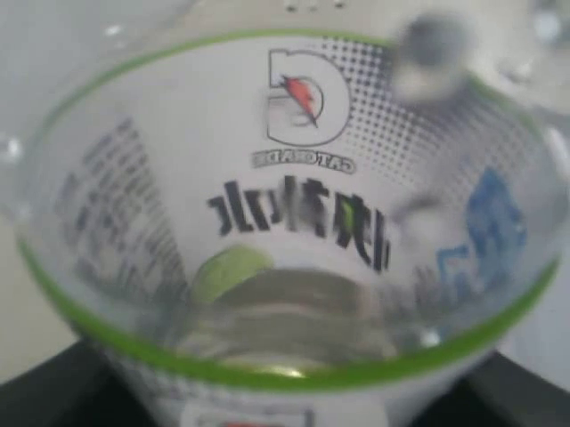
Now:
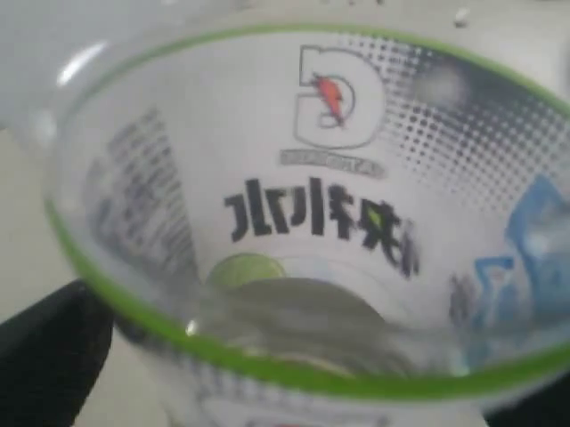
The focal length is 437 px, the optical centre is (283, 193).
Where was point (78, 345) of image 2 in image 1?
on the gripper
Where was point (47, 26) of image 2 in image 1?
out of view
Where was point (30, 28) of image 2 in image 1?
out of view
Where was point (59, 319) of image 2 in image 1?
on the gripper
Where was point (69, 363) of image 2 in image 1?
on the gripper
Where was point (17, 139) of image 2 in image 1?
out of view
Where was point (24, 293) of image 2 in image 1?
out of view
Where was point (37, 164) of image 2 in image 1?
out of view
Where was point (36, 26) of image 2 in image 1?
out of view
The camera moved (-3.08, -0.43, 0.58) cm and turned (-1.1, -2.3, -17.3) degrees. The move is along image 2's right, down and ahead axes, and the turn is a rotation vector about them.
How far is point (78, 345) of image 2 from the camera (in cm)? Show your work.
In image 1: it moves with the camera, so can't triangulate
Estimated depth ≈ 9.8 cm
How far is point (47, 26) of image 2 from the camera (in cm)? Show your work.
In image 1: out of view, so can't triangulate
Estimated depth ≈ 28.6 cm
